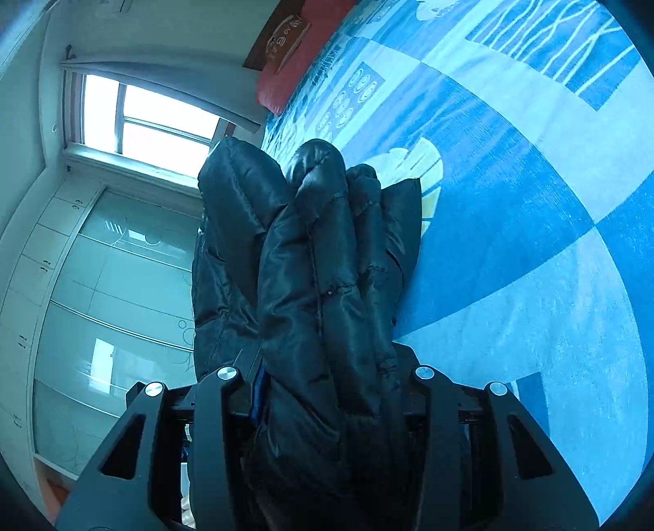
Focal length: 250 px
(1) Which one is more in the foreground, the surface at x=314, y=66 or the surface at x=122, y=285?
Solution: surface at x=314, y=66
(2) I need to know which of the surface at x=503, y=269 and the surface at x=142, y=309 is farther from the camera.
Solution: surface at x=142, y=309
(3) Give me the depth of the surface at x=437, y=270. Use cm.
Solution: 13
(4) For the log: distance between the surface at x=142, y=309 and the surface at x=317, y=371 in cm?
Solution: 224
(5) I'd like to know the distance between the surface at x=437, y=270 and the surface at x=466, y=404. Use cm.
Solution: 8
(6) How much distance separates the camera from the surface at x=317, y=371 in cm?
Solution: 8
